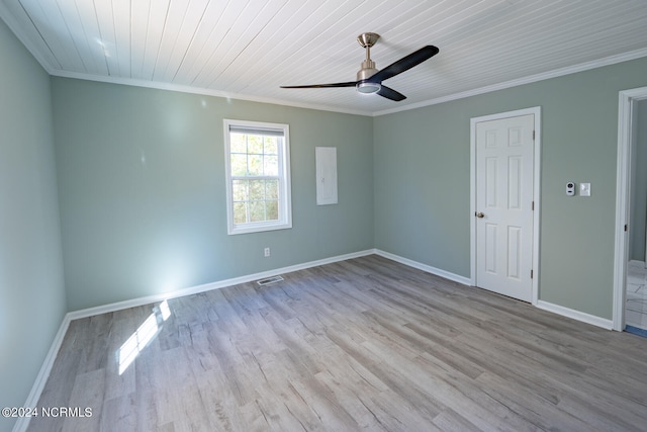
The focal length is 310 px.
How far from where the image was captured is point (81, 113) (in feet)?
10.3

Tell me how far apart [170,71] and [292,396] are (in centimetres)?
317

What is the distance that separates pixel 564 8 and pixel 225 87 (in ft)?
10.6

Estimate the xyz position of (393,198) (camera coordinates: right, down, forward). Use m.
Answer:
(1.18, -0.29, 5.16)

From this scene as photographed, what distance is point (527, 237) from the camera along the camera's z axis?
11.4ft

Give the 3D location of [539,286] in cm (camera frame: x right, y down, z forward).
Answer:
(238, 78, 338)

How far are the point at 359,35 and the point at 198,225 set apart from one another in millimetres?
2833

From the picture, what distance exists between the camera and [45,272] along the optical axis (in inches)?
100

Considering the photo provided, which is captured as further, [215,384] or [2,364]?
[215,384]

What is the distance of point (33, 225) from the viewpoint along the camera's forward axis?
2.31 meters

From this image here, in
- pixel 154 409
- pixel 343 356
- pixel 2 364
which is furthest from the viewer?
pixel 343 356

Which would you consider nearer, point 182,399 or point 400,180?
point 182,399

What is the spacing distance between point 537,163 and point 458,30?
1.86 m

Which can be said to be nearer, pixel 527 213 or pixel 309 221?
pixel 527 213

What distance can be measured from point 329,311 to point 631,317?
3.08 meters

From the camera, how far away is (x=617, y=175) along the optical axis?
9.16 ft

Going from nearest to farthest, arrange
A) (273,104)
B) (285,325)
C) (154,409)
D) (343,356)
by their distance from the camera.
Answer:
1. (154,409)
2. (343,356)
3. (285,325)
4. (273,104)

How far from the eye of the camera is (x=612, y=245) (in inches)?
113

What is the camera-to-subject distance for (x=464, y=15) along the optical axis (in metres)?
2.04

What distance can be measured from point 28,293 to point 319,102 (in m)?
3.86

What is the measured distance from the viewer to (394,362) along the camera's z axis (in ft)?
8.02

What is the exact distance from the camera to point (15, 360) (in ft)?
5.94

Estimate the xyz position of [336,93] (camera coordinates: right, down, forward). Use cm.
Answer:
(16, -160, 401)
